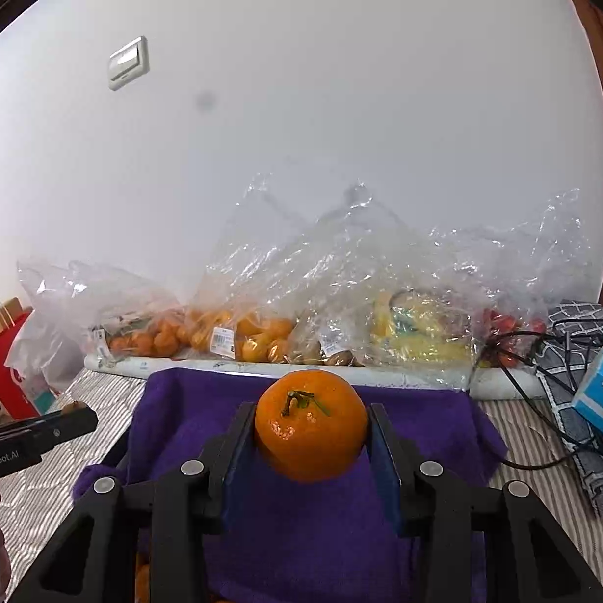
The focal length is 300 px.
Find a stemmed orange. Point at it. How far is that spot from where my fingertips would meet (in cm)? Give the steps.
Where the fingertips would meet: at (314, 417), depth ≈ 12.9 cm
Stemmed orange: at (311, 424), depth ≈ 9.5 cm
Forward = object depth - fingertip depth = 9.5 - 12.9 = -3.4 cm
Right of the fingertips ≈ -0.1 cm
Down from the fingertips ≈ -0.7 cm
Total distance = √(forward² + right² + down²) = √((-3.4)² + (-0.1)² + (-0.7)²) = 3.5 cm
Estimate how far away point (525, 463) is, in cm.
20.5
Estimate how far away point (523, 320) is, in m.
0.291
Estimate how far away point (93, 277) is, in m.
0.311
